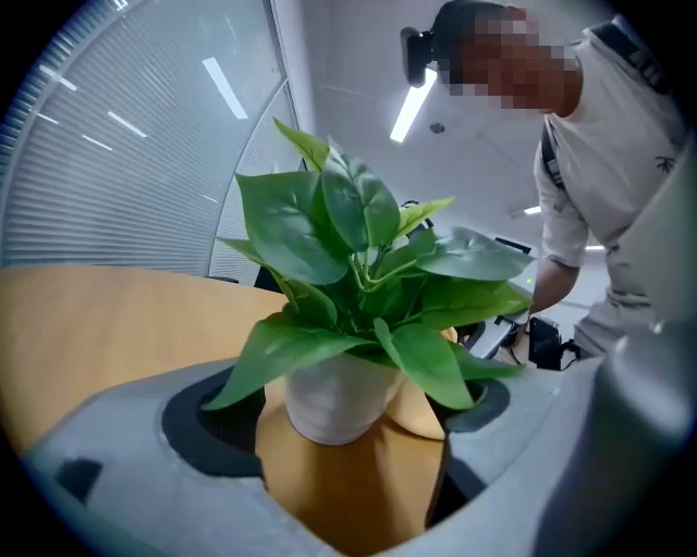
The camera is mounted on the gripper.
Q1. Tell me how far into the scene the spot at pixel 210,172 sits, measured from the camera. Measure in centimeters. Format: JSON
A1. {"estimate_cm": 70.1}

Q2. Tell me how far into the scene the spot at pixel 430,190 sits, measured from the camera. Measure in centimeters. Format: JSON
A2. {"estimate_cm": 307.3}

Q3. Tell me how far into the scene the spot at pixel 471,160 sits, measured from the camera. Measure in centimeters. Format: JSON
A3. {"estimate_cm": 218.8}

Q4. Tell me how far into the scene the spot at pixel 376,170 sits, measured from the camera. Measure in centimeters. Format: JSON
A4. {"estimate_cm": 315.8}

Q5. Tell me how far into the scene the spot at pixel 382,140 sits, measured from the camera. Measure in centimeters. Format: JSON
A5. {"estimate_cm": 264.0}

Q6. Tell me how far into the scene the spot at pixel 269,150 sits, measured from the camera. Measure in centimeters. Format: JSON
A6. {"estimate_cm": 122.8}

